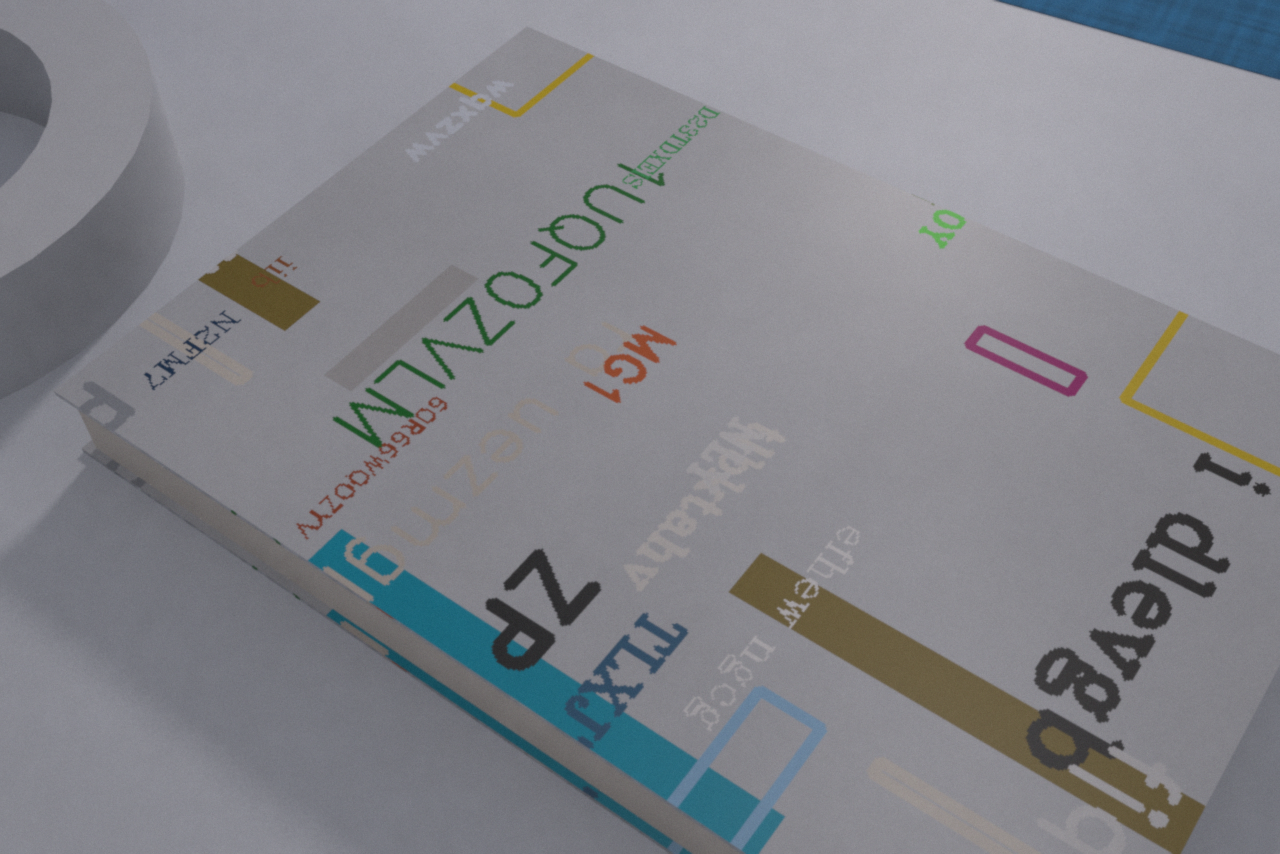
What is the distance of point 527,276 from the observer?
0.256 m

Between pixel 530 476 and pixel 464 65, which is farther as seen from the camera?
pixel 464 65

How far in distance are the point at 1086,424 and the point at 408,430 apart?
0.352 feet

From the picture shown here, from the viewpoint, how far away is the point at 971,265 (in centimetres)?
25.6

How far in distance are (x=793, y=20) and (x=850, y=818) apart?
19.9cm

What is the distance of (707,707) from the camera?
0.661ft

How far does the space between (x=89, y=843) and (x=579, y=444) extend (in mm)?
91

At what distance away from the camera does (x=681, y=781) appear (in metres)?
0.195

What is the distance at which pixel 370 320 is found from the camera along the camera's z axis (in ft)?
0.820

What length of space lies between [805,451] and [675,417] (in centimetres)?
2.1

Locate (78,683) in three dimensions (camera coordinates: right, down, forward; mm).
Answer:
(-85, 39, 224)

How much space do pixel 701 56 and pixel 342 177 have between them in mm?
91

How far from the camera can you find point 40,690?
0.733 ft

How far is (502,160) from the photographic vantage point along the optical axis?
0.276 m

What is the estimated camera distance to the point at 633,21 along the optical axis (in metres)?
0.331

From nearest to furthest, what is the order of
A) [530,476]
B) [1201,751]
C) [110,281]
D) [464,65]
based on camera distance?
[1201,751]
[530,476]
[110,281]
[464,65]

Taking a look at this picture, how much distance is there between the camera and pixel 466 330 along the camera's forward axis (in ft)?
0.814

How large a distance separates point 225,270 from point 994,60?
0.556 feet

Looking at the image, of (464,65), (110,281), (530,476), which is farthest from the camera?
(464,65)

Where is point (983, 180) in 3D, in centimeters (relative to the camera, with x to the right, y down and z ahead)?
(6.9, -4.9, 29.4)

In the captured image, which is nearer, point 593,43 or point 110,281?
point 110,281

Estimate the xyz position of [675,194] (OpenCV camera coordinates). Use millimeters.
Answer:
(6, -42, 269)

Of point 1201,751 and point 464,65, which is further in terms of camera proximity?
point 464,65
